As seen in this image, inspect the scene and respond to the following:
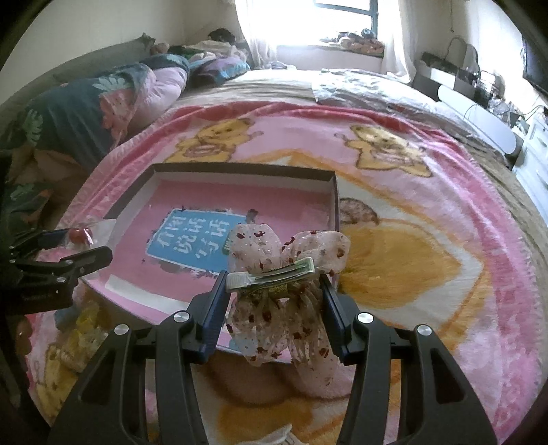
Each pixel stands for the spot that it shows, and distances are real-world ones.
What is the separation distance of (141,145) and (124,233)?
0.317 meters

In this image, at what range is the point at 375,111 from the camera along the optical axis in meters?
0.509

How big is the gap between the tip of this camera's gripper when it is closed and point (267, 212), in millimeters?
145

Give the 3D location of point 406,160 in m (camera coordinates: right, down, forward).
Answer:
(0.263, -0.126, 0.338)

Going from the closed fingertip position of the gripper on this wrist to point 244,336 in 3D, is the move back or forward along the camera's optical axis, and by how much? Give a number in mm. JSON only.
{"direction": "back", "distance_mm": 19}

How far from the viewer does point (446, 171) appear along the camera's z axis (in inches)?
12.26

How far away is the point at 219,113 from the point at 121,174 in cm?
30.9

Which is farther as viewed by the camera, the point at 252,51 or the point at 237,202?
the point at 252,51

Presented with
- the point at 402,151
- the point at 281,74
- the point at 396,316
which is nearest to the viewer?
the point at 396,316

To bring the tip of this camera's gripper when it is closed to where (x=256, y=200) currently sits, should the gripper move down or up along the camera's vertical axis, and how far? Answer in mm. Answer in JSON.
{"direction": "up", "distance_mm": 70}

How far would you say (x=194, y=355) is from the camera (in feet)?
0.192

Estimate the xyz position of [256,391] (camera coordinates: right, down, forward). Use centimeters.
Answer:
(-1.3, 13.7, 13.2)

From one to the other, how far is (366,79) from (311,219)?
50.24 inches

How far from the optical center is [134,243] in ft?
0.801

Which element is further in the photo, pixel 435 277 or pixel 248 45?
pixel 248 45

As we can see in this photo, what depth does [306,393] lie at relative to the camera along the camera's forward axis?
129 mm

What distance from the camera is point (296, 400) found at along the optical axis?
125mm

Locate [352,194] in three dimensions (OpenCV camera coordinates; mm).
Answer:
(114, -43, 281)

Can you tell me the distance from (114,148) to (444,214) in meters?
0.720

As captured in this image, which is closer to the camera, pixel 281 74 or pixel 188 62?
pixel 188 62

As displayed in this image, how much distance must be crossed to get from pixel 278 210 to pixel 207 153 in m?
0.220

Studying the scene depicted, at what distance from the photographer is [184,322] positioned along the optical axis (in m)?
0.068

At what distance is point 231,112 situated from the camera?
51.6cm

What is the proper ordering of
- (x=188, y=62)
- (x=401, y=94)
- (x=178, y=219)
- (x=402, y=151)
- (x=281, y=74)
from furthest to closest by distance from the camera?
(x=281, y=74)
(x=188, y=62)
(x=401, y=94)
(x=402, y=151)
(x=178, y=219)

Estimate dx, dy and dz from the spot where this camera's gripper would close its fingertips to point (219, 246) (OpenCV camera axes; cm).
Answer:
(-6.0, -1.2, 10.2)

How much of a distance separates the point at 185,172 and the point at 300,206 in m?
0.189

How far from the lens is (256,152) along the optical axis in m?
0.371
